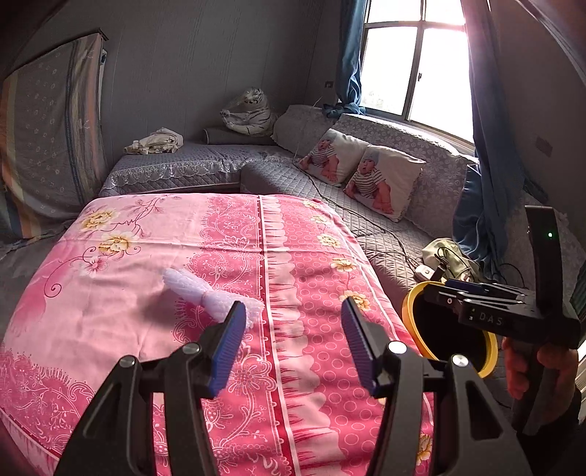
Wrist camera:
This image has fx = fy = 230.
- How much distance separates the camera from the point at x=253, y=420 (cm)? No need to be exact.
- ~18 cm
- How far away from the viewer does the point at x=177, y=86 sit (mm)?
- ~1529 mm
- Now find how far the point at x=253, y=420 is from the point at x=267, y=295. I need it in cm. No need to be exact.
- ~19 cm
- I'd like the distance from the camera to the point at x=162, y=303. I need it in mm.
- ~282 mm
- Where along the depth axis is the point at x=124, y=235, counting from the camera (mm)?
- ~378 mm
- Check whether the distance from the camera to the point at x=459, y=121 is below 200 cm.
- Yes
